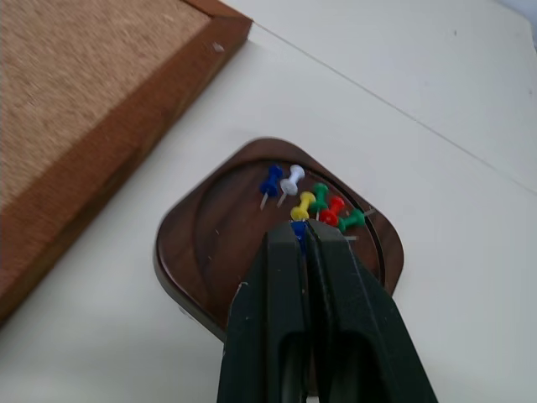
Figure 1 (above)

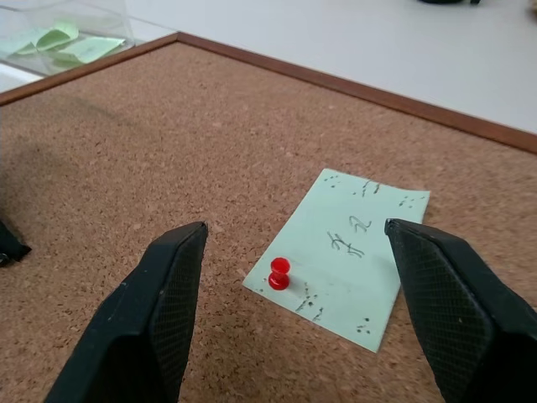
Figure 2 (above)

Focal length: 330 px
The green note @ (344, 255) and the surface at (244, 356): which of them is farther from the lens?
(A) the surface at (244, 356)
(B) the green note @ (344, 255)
(B) the green note @ (344, 255)
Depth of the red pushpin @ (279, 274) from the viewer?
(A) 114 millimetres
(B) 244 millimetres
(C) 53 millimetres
(A) 114 millimetres
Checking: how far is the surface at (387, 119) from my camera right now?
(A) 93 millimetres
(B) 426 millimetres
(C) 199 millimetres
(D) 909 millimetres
(C) 199 millimetres
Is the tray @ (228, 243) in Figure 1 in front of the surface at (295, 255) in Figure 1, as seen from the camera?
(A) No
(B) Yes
(A) No
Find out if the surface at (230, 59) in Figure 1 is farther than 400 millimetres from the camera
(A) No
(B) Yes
(A) No
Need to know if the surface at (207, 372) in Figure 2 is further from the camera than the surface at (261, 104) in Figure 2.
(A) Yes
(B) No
(B) No
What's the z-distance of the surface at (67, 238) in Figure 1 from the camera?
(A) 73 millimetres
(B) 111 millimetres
(B) 111 millimetres
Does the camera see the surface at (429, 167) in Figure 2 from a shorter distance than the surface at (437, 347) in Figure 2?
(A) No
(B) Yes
(A) No
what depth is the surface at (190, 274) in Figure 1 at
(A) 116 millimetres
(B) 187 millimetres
(A) 116 millimetres
